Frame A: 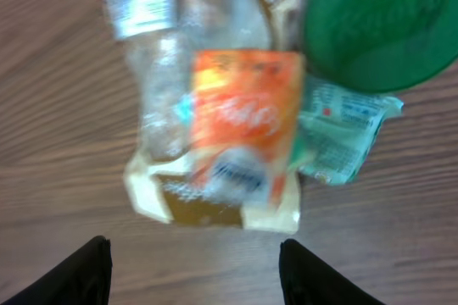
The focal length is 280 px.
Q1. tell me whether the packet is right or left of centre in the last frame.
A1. right

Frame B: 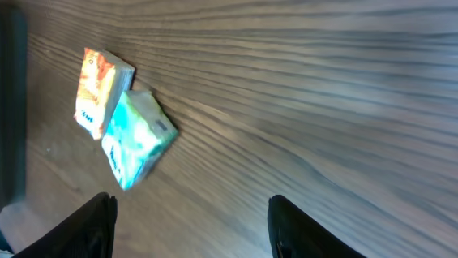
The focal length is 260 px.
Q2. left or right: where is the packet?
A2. left

